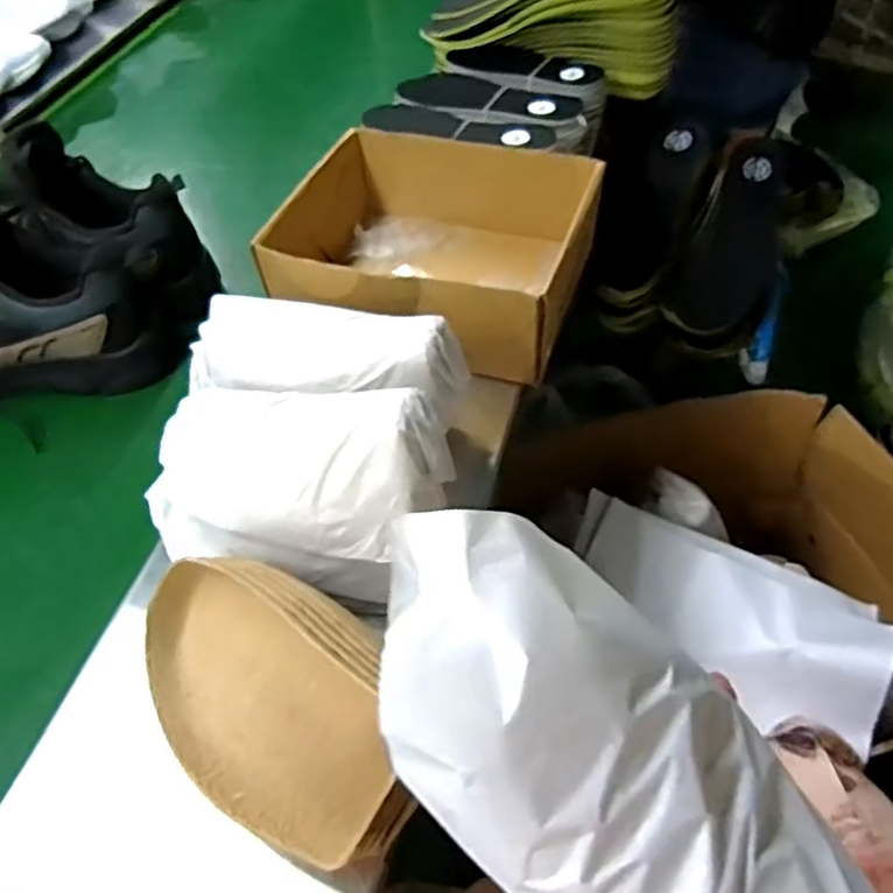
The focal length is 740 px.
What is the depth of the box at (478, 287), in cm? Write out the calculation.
Opposite edges: (258, 230), (556, 342)
True span ~ 30.3 cm
Span in pixels = sqrt((556 - 258)**2 + (342 - 230)**2) = 318 px
Distance = focal length * true span / span in pixels = 740 * 30.3 / 318 = 70.5 cm
